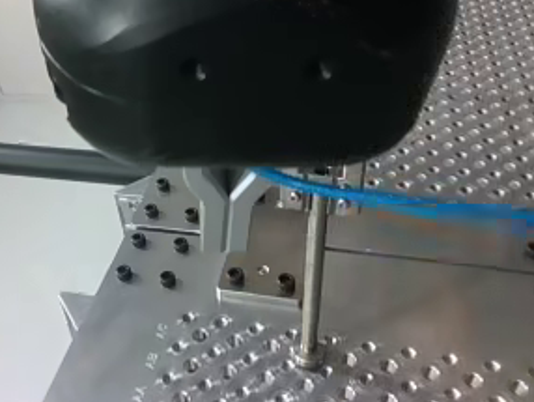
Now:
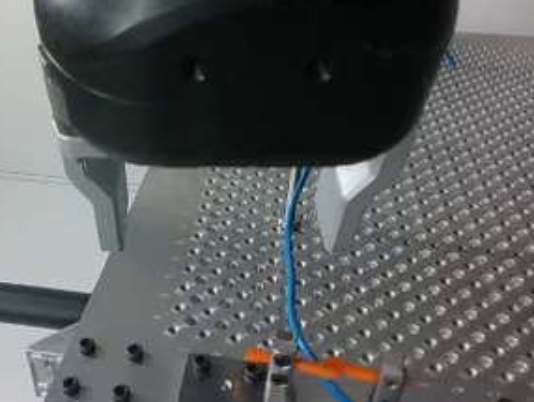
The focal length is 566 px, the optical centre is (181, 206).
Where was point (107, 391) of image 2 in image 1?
[178, 214]
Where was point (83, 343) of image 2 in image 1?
[158, 182]
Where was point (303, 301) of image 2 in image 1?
hidden
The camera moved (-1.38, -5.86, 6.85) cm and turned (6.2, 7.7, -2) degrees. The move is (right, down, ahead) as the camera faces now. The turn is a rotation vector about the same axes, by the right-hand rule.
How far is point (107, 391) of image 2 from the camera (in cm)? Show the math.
Match in image 1: (178, 214)
Lens distortion: small
Without the rotation = (178, 214) rotated by (-6.2, -7.7, 2) degrees = (100, 275)
Disparity in y = 275 - 391 = -116 px
Pixels from centre = 275 - 206 = 69 px
Depth = (focal length * move down - pixels from centre * move ahead) / disparity = (566 * (-5.86) - 69 * 6.85) / (-116) = (-3316.76 - 472.65) / (-116) = -3789.41 / (-116) = 32.7 cm
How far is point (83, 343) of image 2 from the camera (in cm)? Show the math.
Match in image 1: (158, 182)
Lens distortion: small
Without the rotation = (158, 182) rotated by (-6.2, -7.7, 2) degrees = (81, 241)
Disparity in y = 241 - 343 = -102 px
Pixels from centre = 241 - 206 = 35 px
Depth = (focal length * move down - pixels from centre * move ahead) / disparity = (566 * (-5.86) - 35 * 6.85) / (-102) = (-3316.76 - 239.75) / (-102) = -3556.51 / (-102) = 34.9 cm
